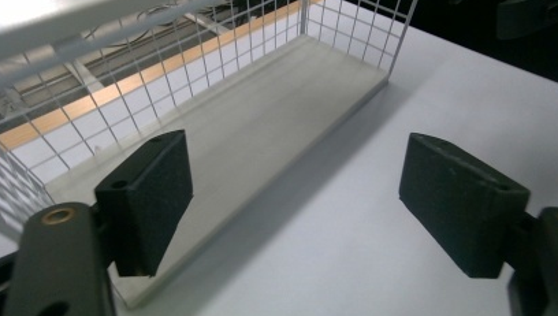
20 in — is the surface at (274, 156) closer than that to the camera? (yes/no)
yes
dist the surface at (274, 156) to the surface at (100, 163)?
about 6.9 in
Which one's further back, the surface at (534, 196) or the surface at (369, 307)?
the surface at (534, 196)
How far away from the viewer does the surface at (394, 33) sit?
about 19.6 in
